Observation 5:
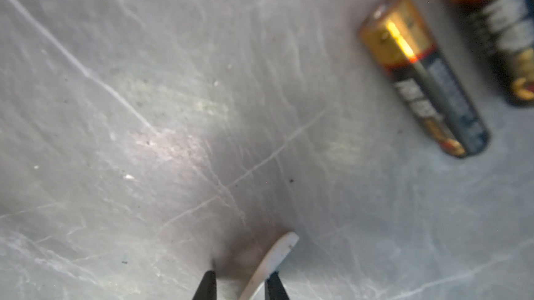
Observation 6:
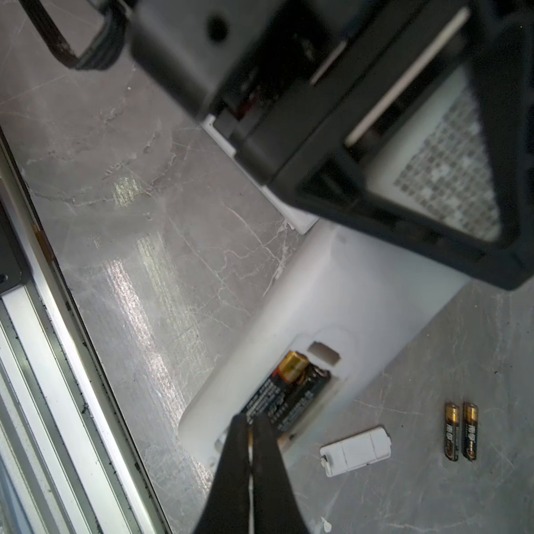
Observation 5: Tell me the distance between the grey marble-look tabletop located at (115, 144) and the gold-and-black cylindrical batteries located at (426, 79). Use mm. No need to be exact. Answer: 91 millimetres.
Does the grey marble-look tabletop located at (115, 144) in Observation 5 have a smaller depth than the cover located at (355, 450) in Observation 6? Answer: Yes.
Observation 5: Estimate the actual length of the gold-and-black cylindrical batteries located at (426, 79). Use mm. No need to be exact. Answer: 44 millimetres.
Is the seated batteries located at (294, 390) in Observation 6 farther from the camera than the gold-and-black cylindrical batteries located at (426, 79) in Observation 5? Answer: Yes.
